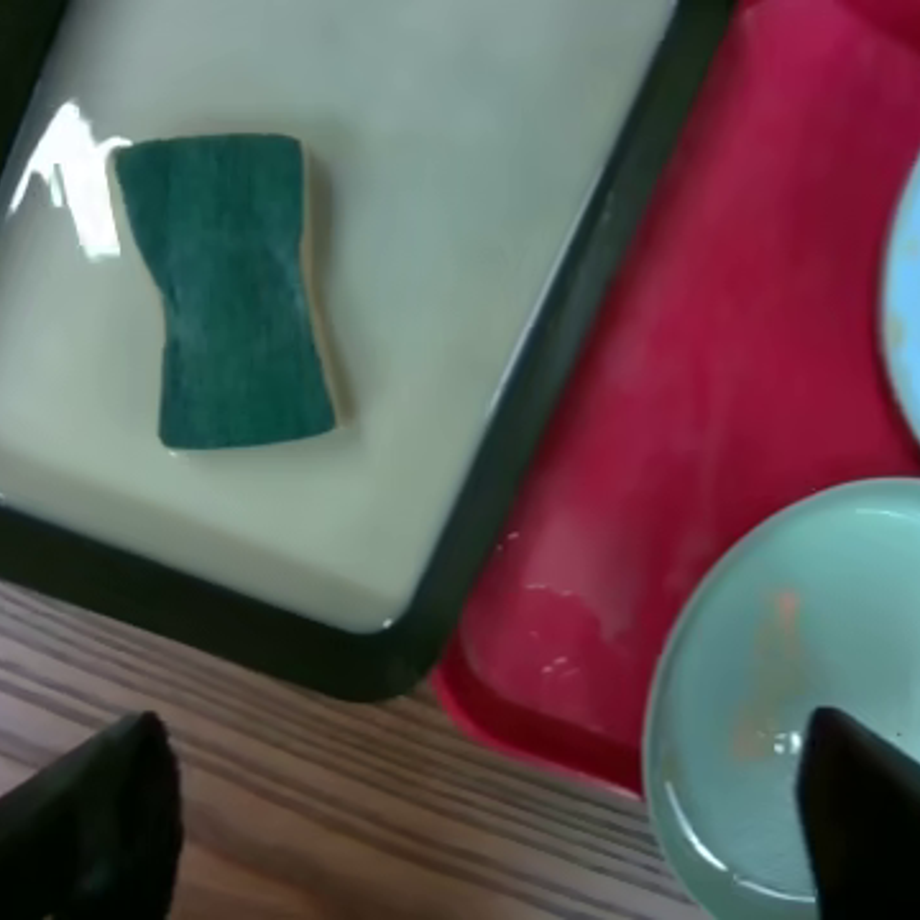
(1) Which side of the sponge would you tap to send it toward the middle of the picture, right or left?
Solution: left
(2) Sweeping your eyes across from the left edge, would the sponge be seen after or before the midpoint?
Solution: before
